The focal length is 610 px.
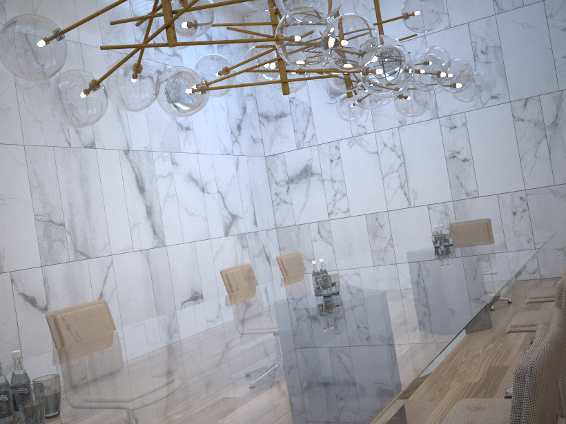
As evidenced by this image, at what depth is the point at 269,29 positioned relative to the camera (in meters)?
10.4

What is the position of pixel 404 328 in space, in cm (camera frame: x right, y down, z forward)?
(46, 44, 233)

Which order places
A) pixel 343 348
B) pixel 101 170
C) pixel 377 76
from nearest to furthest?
1. pixel 343 348
2. pixel 377 76
3. pixel 101 170

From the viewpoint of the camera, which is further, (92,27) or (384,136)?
(384,136)

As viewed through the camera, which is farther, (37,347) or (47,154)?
(47,154)

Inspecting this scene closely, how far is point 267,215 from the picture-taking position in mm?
10324

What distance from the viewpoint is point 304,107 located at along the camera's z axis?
10.2m

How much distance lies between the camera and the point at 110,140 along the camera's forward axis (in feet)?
23.8

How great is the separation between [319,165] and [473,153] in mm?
2421

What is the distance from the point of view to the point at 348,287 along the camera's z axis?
391 cm

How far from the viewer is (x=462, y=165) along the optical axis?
355 inches

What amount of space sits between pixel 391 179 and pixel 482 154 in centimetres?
139

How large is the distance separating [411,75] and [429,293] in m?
1.13

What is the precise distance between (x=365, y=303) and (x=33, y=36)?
197 centimetres

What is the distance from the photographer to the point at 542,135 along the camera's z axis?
27.9 feet

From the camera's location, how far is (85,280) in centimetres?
660

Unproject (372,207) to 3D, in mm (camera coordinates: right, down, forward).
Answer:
(1405, -66, 9704)

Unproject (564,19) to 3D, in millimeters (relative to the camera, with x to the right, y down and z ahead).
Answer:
(3754, -2574, 8313)

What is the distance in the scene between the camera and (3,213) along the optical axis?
5808mm

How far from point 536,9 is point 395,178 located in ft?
9.90

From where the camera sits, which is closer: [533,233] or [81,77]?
[81,77]

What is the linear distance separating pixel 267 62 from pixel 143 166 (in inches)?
176

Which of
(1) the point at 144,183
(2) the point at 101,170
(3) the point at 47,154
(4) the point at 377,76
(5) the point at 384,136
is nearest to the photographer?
(4) the point at 377,76
